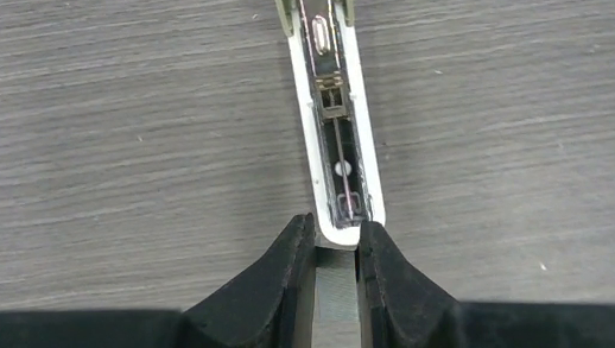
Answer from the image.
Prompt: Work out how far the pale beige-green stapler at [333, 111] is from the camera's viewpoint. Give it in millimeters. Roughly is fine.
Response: Approx. 207 millimeters.

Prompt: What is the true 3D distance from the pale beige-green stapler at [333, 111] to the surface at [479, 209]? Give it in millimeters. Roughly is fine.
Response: Approx. 83 millimeters.

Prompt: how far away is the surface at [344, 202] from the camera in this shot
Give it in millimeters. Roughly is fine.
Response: Approx. 220 millimeters.

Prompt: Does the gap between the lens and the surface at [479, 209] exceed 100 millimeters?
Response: Yes.

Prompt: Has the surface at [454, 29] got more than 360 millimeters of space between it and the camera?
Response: No.

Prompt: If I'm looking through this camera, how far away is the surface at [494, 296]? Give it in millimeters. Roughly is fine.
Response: Approx. 230 millimeters.

